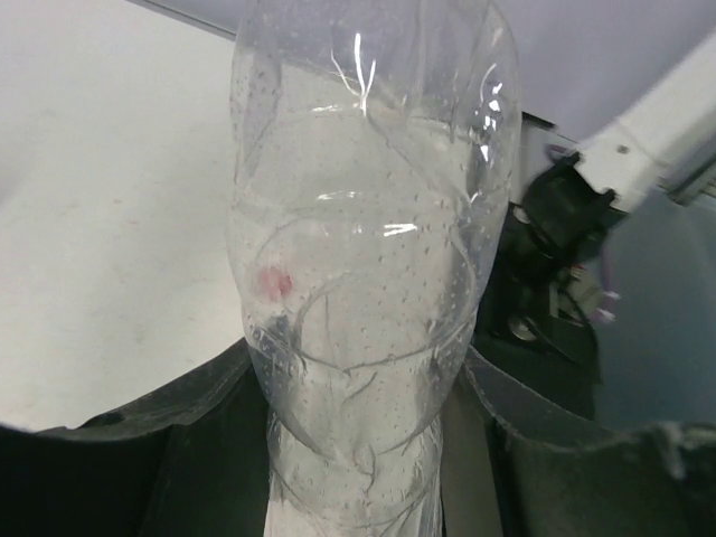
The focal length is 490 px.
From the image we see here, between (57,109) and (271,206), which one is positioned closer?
(271,206)

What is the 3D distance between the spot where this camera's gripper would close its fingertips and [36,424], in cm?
31.3

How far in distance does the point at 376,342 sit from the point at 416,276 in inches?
0.50

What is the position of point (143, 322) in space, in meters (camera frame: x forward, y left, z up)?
(0.405, 0.177, -0.045)

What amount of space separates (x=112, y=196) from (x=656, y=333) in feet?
1.986

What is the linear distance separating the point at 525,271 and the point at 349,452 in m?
0.459

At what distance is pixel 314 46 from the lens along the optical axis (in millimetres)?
76

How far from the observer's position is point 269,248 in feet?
0.261

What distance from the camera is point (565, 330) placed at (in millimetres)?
505

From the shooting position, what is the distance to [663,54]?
0.609 metres

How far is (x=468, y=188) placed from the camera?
3.15 inches

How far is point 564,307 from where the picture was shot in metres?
0.525

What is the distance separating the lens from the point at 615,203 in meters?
0.402

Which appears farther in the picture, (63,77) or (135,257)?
(63,77)

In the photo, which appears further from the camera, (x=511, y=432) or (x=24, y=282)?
(x=24, y=282)

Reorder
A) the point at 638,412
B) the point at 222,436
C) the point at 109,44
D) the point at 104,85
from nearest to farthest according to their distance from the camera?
1. the point at 222,436
2. the point at 638,412
3. the point at 104,85
4. the point at 109,44

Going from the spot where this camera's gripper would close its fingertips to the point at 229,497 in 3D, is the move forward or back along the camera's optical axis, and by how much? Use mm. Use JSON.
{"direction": "back", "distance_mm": 62}

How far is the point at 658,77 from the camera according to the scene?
634 millimetres

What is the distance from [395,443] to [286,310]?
0.105 ft

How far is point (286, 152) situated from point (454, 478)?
2.82 inches

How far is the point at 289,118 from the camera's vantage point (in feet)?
0.257

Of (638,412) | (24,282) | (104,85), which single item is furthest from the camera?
(104,85)

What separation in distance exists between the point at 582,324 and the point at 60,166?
21.85 inches

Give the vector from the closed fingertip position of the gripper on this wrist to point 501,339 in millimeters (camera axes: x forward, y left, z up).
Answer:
(332, -145, -53)

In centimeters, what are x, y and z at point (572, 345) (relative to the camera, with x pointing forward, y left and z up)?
(49.6, -22.4, -8.0)

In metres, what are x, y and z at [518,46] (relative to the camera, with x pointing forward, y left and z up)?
(0.648, -0.218, 0.301)

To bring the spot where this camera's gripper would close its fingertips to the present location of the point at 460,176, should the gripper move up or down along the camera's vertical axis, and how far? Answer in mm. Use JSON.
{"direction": "up", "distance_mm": 34}
